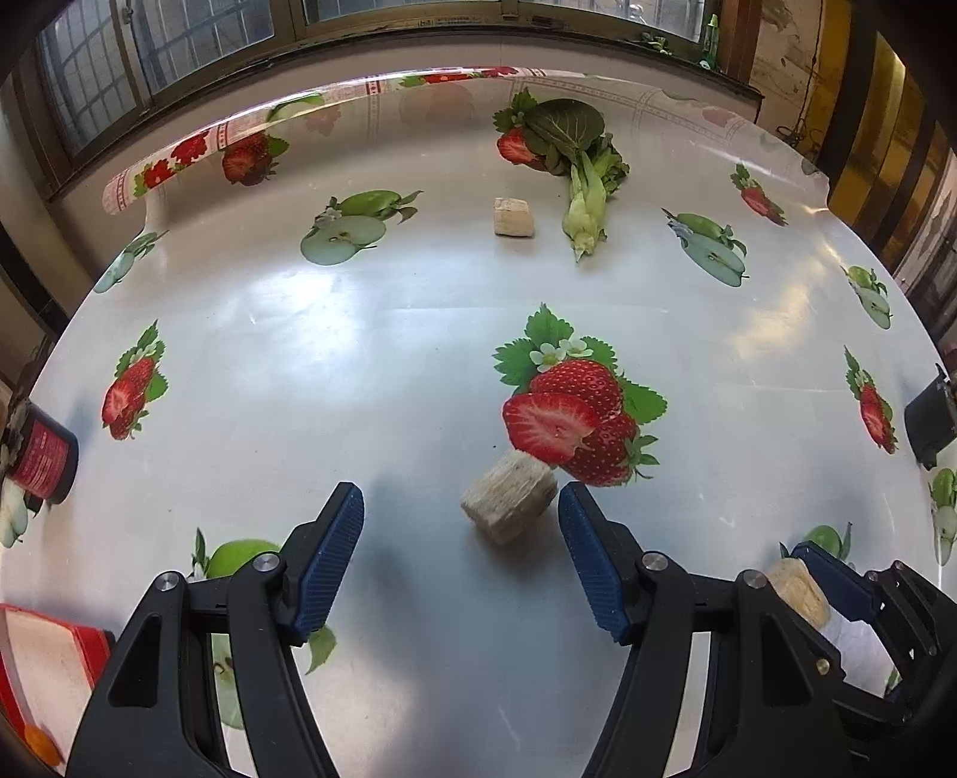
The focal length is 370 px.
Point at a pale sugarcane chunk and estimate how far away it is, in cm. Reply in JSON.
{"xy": [520, 485], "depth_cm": 11.4}
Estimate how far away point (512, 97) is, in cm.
24.6
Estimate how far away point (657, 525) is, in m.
0.124
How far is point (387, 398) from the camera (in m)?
0.159
